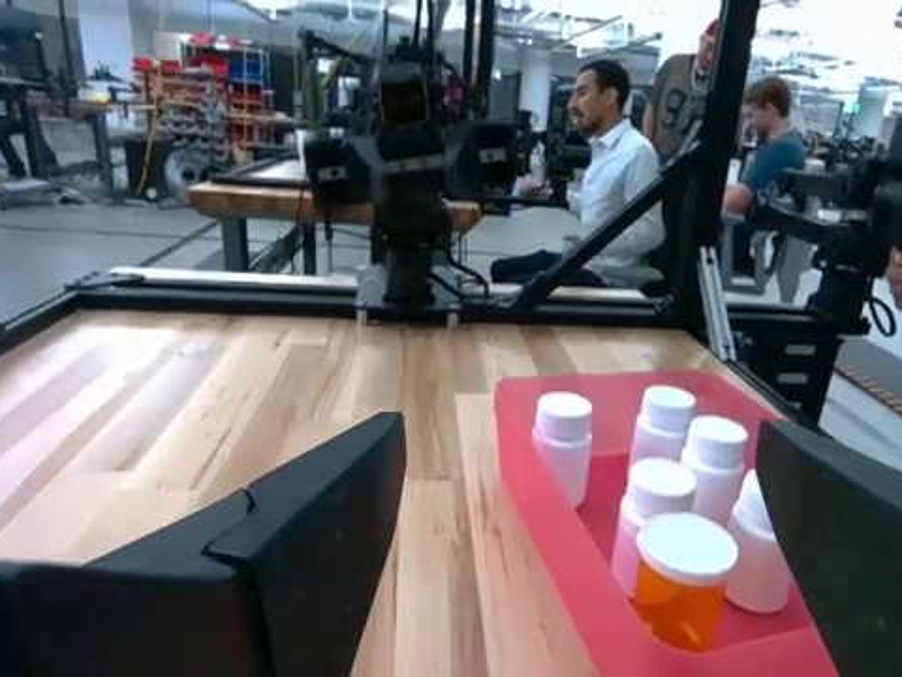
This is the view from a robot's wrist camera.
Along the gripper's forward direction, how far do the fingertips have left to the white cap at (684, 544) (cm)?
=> That'd be 14.3 centimetres.
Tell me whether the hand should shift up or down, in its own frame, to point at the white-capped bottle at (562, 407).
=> It's down in the gripper's frame.
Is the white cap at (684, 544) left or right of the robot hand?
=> Pretty sure it's right.
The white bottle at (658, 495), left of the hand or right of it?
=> The answer is right.
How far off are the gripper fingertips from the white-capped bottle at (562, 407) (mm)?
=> The white-capped bottle at (562, 407) is 295 millimetres away.
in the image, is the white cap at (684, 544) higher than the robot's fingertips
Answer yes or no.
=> No.
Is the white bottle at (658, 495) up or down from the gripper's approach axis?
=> It's down in the gripper's frame.
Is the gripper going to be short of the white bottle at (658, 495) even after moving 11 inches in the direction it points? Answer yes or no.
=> No
